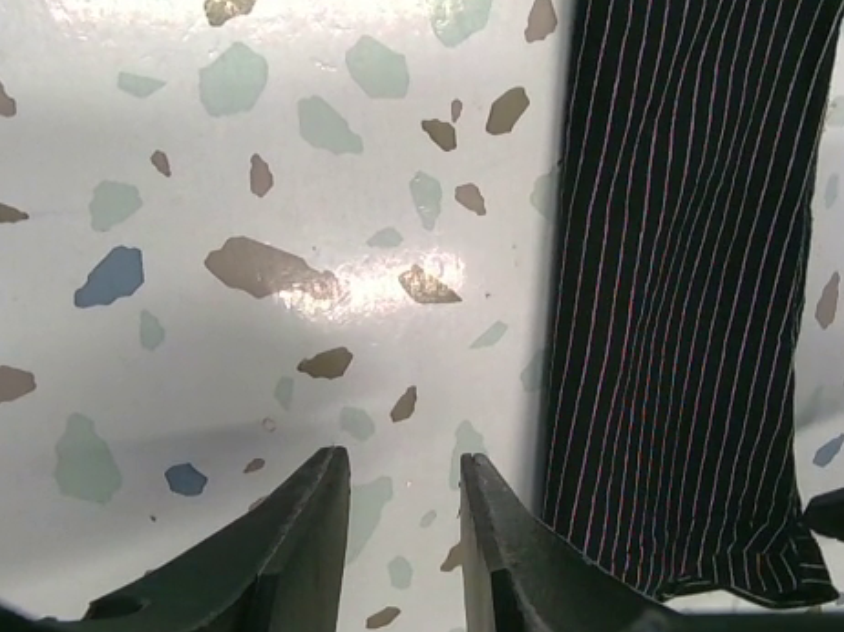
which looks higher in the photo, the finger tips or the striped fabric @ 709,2 the striped fabric @ 709,2
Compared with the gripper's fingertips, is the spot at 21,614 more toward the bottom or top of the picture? bottom
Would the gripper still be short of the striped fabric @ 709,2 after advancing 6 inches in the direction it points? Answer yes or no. no
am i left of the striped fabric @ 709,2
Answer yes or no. yes
